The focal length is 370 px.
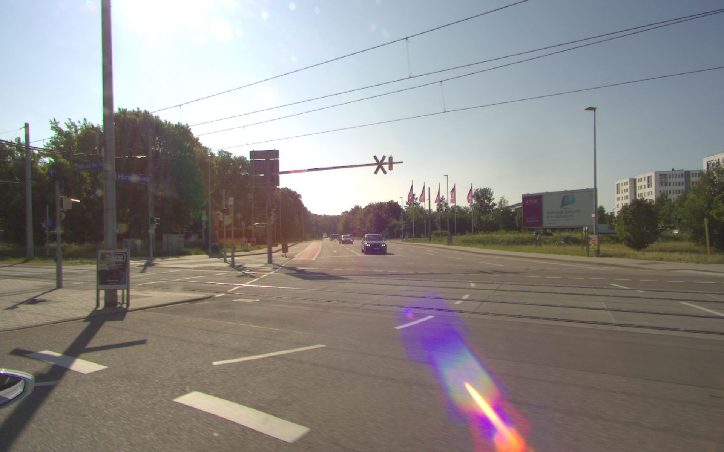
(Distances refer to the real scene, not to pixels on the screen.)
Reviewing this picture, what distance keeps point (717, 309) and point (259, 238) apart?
177 feet

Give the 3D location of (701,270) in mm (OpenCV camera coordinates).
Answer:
(13556, 1435, 14822)

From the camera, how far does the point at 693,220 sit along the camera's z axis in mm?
57726

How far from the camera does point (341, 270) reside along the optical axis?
17.1 m

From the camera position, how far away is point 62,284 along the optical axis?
13.2 m

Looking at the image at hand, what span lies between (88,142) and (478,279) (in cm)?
5613

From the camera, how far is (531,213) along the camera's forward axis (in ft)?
148

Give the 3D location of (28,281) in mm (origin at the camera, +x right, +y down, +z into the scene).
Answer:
(-12701, 1770, 14058)

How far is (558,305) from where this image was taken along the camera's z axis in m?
8.51

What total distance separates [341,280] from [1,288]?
10.9 meters

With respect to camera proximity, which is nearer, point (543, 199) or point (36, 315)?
point (36, 315)

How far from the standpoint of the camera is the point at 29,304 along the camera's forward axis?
8.71 metres

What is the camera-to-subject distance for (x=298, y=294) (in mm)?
10521

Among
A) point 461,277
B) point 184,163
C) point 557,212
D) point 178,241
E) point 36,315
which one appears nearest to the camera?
point 36,315

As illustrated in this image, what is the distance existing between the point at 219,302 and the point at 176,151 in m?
52.7

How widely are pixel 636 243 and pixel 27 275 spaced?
75139 mm

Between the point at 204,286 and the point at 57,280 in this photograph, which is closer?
the point at 204,286

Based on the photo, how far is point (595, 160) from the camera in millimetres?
22106

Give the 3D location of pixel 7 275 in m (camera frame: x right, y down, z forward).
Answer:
(-16.04, 1.86, 16.74)

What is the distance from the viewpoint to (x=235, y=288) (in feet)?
39.0

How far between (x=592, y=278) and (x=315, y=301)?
10.0 m

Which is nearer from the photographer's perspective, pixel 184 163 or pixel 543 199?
pixel 543 199

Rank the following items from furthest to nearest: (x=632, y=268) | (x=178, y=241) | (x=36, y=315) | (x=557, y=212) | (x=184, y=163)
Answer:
(x=184, y=163) → (x=557, y=212) → (x=178, y=241) → (x=632, y=268) → (x=36, y=315)
